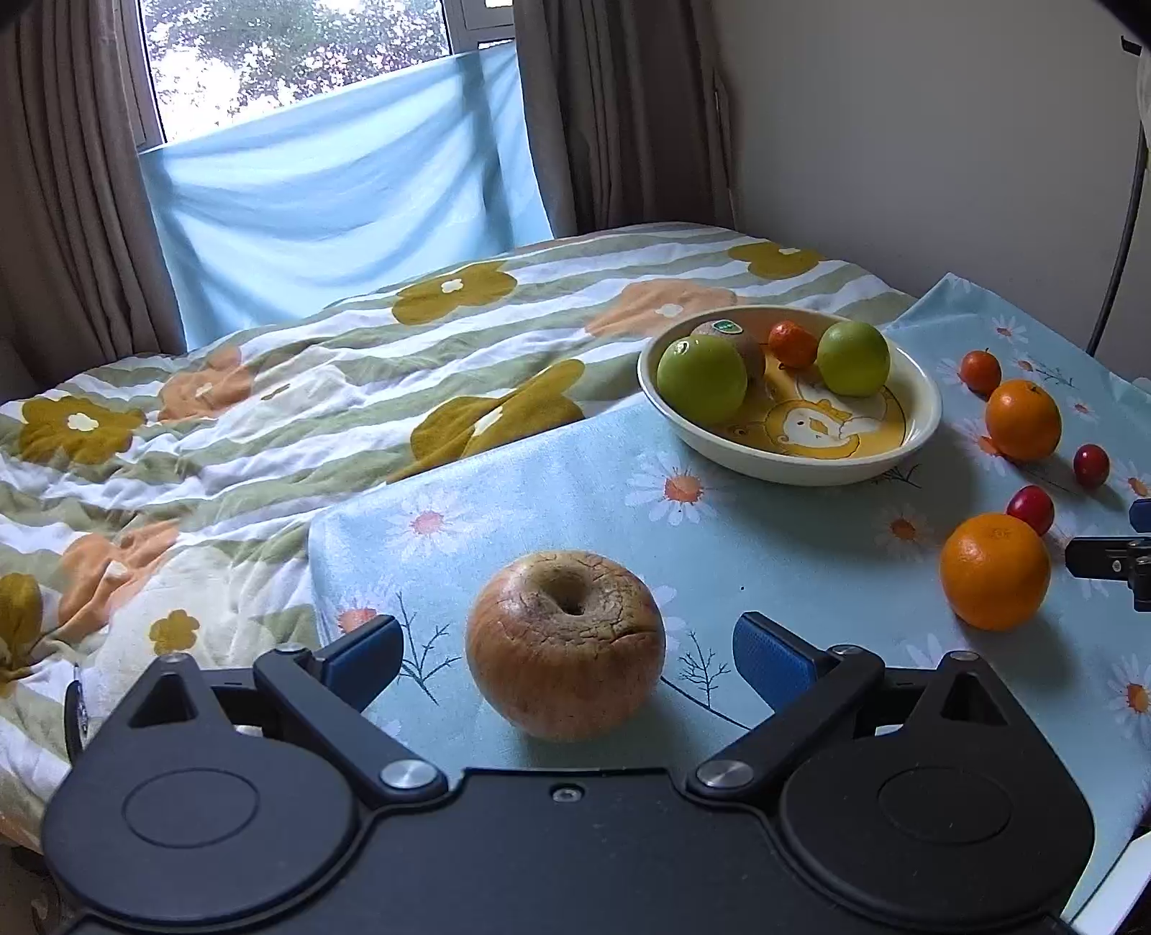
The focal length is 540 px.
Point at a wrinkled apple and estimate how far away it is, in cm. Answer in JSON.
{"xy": [565, 644], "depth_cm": 16.5}
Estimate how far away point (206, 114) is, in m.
0.931
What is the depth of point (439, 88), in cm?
114.1
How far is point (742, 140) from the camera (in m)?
1.216
